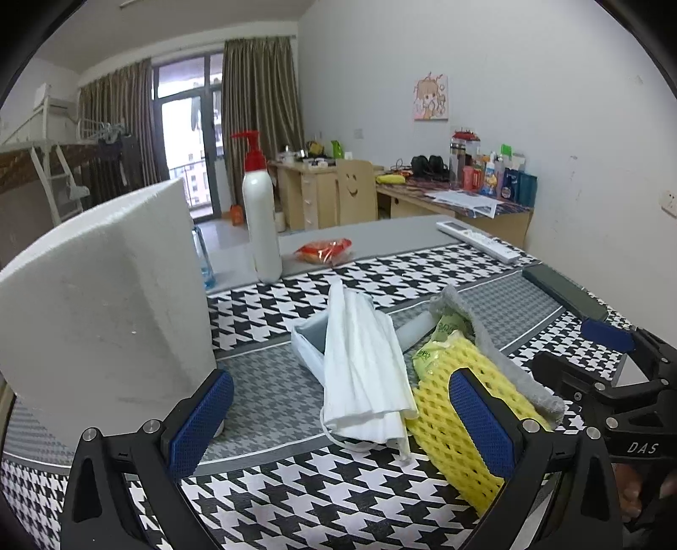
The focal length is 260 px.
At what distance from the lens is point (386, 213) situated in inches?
43.39

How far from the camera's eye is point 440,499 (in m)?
0.116

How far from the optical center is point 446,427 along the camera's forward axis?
14.3cm

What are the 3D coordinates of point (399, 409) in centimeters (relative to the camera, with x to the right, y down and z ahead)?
(3.4, 6.6, 13.8)

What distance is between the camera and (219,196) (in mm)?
3276

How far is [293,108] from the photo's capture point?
292.6cm

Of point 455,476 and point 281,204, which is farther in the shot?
point 281,204

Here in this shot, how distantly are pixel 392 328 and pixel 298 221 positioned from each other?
8.292ft

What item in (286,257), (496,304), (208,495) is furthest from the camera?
(286,257)

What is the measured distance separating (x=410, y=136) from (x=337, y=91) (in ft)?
4.096

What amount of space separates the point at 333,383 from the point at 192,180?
12.924 ft

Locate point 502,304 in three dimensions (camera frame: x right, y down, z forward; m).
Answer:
(0.209, 0.013, 0.290)

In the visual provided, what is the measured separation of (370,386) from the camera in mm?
149

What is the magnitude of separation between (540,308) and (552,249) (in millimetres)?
888

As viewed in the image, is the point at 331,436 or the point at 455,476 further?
the point at 331,436

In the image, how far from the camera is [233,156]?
2.931m

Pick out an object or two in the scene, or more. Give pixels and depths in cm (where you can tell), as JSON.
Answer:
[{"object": "yellow foam net", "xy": [449, 427]}, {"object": "white face masks", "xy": [364, 372], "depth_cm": 15.8}, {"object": "crinkly green-yellow packet", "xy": [444, 334], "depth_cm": 20.2}, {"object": "small white tray", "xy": [309, 343], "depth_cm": 18.4}, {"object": "foam box", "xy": [106, 296]}]

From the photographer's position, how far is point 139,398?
0.368 ft
